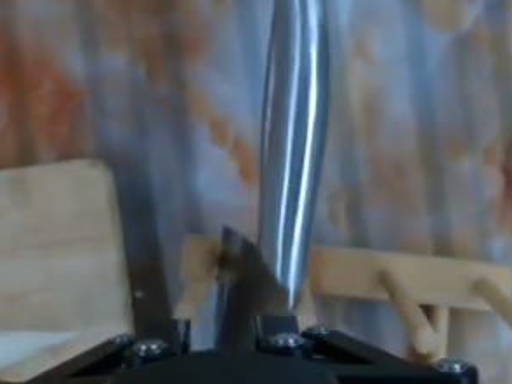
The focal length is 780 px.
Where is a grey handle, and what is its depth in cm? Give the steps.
Location: (297, 68)
Edge pixels: (262, 141), (323, 145)
Span in pixels = sqrt((323 - 262)^2 + (145 - 141)^2) = 61 px
True span ≈ 2.4 cm
Depth = focal length * true span / span in pixels = 780 * 2.4 / 61 = 30.7 cm
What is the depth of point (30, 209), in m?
0.380
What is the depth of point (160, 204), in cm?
39.4
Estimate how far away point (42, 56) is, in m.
0.395
